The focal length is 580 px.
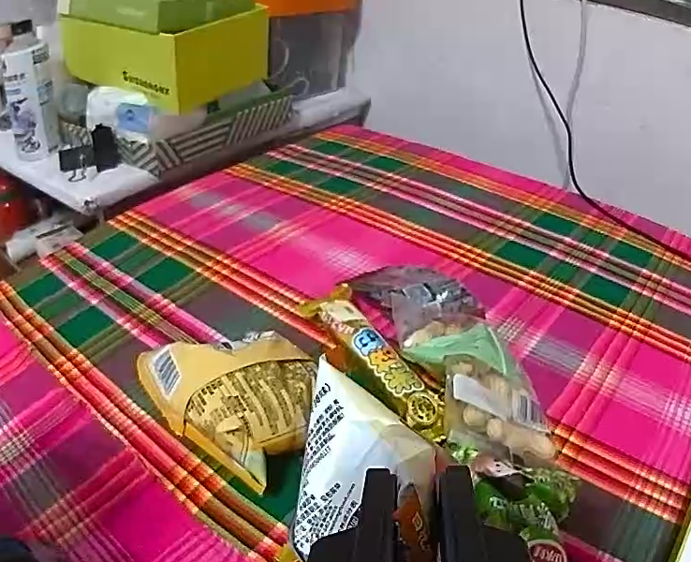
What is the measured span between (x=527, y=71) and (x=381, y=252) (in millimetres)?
422

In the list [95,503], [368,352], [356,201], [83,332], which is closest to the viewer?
[95,503]

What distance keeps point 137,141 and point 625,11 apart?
0.593 metres

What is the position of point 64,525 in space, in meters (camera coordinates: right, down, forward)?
(-0.144, 0.117, 0.244)

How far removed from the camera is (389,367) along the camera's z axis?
1.016 feet

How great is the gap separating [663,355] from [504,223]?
0.199m

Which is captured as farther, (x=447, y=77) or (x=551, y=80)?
(x=447, y=77)

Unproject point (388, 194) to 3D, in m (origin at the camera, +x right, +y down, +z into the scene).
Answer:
(0.040, -0.083, 0.547)

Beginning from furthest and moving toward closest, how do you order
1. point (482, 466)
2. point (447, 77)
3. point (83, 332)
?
point (447, 77)
point (83, 332)
point (482, 466)

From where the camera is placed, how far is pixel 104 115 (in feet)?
2.004

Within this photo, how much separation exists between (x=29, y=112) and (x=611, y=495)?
0.739 metres

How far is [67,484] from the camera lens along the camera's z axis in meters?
0.266

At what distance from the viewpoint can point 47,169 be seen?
2.105ft

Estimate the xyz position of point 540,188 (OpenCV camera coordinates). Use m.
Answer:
(0.202, -0.100, 0.576)

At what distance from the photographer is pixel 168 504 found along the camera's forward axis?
10.14 inches

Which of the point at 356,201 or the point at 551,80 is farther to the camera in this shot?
the point at 551,80

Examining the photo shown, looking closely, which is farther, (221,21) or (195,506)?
(221,21)

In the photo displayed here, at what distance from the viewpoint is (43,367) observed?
1.111 feet

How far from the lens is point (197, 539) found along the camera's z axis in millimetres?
242

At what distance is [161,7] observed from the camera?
53.4cm

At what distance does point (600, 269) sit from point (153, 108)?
1.558 feet

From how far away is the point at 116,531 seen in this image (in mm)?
244

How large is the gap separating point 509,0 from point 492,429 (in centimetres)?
63.4
